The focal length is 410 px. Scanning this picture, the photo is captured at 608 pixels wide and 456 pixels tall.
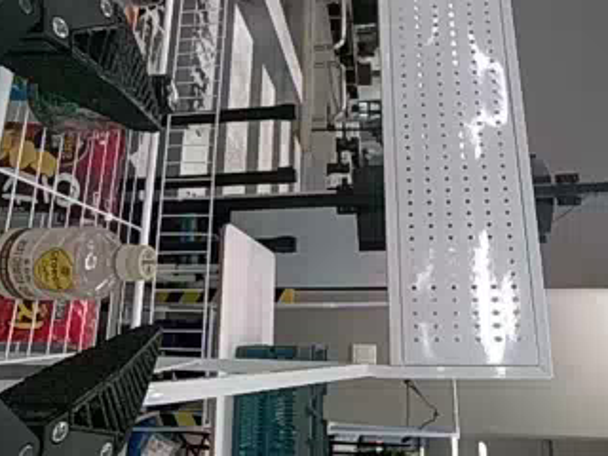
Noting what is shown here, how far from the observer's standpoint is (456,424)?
174.3 cm

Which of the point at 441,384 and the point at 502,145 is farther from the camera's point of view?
the point at 441,384

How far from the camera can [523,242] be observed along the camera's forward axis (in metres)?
0.497

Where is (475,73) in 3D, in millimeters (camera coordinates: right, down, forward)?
(249, -224, 582)

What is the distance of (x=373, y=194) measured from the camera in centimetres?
146.1

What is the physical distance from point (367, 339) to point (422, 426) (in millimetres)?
466

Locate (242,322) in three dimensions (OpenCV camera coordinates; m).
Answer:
(-0.200, 0.306, 1.354)

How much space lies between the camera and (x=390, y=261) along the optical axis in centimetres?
51.4

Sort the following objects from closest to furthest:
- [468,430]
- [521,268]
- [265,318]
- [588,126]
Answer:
[521,268]
[265,318]
[468,430]
[588,126]

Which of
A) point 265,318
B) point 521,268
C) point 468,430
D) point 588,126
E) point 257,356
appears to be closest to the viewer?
point 521,268

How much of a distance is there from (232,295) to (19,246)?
0.966 m

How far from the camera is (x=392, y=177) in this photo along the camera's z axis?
550mm

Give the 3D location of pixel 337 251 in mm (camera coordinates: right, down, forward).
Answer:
(182, 128, 2230)

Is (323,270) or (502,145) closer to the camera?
(502,145)

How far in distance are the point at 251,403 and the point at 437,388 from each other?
1.123 metres

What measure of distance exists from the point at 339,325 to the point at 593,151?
199.6 cm

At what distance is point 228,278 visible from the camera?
1252 millimetres

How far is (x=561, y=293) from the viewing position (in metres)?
1.933

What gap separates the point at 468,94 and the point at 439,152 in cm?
10.4

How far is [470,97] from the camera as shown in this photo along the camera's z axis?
57.4 centimetres

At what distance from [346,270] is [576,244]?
1.540 meters

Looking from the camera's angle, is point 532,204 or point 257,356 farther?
point 257,356

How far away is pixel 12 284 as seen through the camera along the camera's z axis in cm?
33.1
